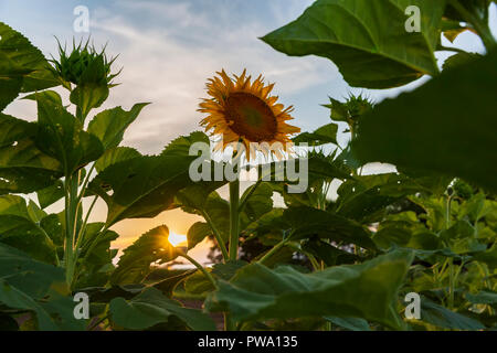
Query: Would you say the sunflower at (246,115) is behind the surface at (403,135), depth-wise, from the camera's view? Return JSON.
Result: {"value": true}
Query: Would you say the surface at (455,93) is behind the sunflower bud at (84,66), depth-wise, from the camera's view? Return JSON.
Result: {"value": false}
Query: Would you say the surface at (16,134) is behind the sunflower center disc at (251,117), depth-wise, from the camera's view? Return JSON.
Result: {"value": false}
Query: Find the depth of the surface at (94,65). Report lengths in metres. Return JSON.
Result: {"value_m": 1.128}
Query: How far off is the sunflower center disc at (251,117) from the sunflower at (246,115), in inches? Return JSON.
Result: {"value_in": 0.4}
